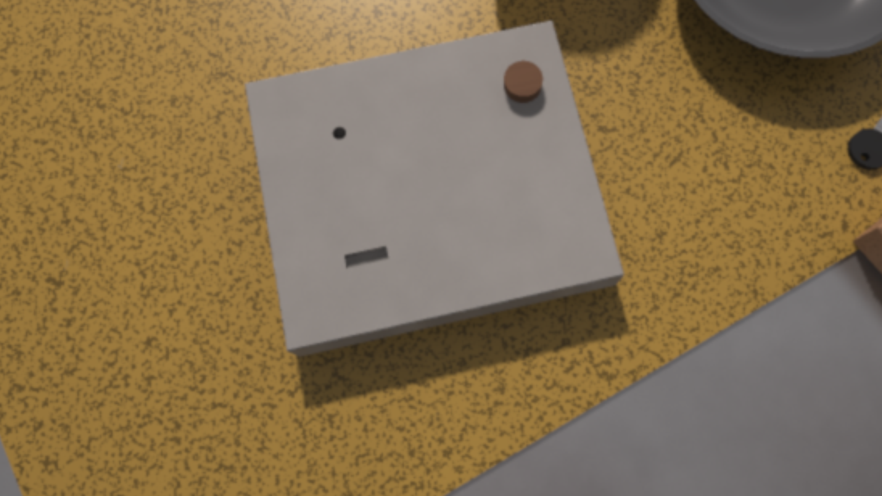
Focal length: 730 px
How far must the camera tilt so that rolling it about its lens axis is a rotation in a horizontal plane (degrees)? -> 15
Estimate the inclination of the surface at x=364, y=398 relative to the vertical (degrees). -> 90
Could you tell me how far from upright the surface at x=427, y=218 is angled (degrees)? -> 90
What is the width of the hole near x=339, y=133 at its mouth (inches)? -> 0.2
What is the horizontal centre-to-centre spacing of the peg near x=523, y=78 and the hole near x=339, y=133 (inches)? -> 3.2
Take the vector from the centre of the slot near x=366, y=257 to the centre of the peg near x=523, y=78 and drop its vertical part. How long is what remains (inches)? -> 3.9
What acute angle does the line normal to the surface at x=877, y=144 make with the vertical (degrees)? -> 0
